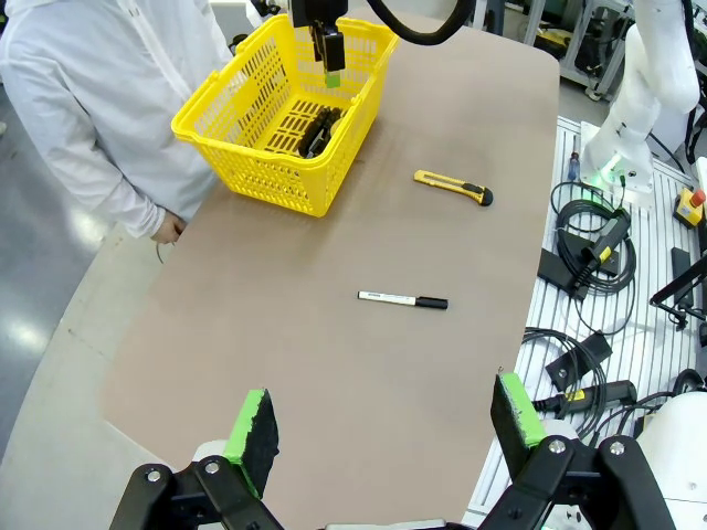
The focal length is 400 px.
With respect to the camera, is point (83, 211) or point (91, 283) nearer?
point (91, 283)

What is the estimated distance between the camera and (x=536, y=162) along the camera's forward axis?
0.707 metres

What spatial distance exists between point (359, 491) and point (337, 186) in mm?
477

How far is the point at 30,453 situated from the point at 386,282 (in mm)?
1884

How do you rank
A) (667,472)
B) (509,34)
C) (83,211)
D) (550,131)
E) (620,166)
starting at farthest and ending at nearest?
(509,34) > (83,211) > (620,166) > (550,131) > (667,472)

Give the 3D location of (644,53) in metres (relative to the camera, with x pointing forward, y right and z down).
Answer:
(0.560, 0.591, -0.433)

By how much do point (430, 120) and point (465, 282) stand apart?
0.352 m

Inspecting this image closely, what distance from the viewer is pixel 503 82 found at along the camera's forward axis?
81.3cm

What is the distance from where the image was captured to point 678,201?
32.15 inches

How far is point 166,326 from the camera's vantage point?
596mm

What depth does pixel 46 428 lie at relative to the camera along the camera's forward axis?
1.339 m

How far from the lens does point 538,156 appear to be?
0.714 m

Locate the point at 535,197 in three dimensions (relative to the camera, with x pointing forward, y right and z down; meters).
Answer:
(0.674, 0.339, -0.132)

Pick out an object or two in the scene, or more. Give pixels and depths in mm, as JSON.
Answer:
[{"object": "table", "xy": [333, 366], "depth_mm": 562}]

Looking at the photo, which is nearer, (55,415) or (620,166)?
(620,166)

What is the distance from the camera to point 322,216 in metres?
0.668

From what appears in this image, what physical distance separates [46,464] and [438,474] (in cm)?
178.0

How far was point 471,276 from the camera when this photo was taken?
2.010ft
